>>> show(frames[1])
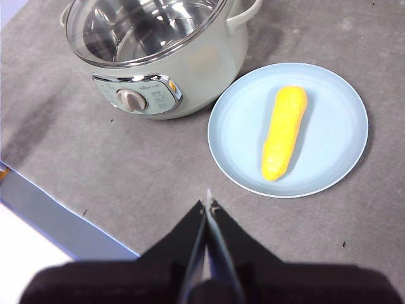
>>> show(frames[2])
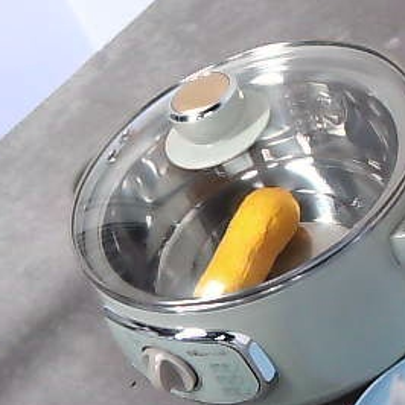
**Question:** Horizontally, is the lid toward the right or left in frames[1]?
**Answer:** Left

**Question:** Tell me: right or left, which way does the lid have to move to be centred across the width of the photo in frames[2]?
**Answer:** Left

